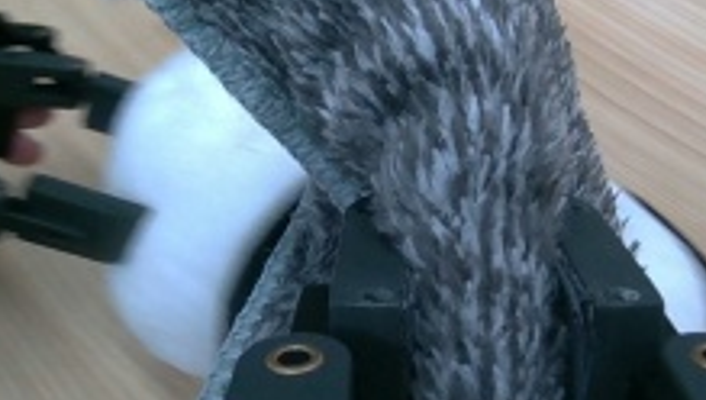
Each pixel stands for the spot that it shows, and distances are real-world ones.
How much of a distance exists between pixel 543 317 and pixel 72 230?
19.0 centimetres

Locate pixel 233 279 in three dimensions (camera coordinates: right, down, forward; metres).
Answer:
(-0.037, 0.025, 0.227)

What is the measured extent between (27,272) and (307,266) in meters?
0.287

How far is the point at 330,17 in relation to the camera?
0.300ft

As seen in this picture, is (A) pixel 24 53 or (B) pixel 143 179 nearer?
(B) pixel 143 179

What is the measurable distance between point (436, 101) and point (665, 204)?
0.796ft

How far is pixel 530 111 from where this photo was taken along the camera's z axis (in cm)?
8.6

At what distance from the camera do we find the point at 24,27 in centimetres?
29.3

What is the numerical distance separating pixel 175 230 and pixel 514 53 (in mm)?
166

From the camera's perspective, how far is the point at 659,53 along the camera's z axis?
0.337m

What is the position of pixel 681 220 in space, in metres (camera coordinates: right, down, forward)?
(0.140, 0.009, 0.288)

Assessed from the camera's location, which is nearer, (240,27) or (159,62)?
(240,27)

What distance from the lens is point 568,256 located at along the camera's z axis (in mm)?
82

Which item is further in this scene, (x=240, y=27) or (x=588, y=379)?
(x=240, y=27)

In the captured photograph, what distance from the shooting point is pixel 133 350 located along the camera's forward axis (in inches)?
12.27

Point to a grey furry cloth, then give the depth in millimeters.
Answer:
(404, 27), 88 millimeters

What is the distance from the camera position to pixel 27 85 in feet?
0.916

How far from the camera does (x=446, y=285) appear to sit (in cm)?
8.1
